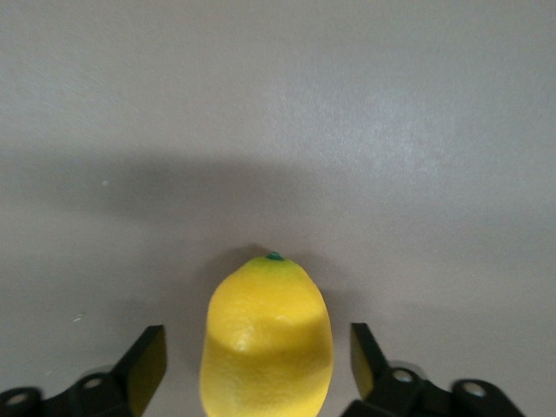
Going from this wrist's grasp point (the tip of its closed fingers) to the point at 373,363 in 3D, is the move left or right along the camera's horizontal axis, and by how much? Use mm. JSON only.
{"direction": "right", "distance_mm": 43}

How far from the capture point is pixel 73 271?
19.6 cm

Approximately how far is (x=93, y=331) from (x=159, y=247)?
0.225 feet

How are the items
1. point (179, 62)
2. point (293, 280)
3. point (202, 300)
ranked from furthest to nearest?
point (202, 300), point (179, 62), point (293, 280)

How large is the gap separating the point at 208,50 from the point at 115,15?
5.2cm

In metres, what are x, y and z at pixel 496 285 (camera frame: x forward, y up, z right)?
(0.195, -0.044, 0.126)

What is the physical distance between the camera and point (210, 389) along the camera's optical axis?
0.143 metres

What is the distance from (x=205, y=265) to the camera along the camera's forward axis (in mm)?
194

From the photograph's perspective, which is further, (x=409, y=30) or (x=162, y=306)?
(x=162, y=306)

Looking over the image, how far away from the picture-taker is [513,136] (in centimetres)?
18.1

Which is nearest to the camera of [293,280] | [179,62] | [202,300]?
[293,280]

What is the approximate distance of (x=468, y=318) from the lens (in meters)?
0.198

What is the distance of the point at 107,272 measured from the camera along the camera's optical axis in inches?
7.70

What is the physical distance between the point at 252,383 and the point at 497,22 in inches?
8.29

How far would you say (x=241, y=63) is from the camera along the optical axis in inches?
6.94

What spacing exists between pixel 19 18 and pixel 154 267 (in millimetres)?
148

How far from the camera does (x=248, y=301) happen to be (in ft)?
0.477

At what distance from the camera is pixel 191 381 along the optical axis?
207 mm

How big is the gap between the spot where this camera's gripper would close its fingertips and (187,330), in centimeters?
6.0

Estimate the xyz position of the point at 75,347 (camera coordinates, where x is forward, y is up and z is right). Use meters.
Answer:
(0.204, -0.084, -0.125)

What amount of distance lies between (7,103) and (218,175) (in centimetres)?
12.0

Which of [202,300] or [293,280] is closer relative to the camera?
[293,280]

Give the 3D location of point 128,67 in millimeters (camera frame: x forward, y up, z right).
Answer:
(177, 76, -81)

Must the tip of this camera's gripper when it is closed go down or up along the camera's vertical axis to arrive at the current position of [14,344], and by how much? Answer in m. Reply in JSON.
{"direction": "down", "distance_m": 0.023}

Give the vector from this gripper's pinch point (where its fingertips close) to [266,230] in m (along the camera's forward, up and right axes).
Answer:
(0.027, 0.048, 0.003)

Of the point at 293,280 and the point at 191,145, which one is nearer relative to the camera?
the point at 293,280

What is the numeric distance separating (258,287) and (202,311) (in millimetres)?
66
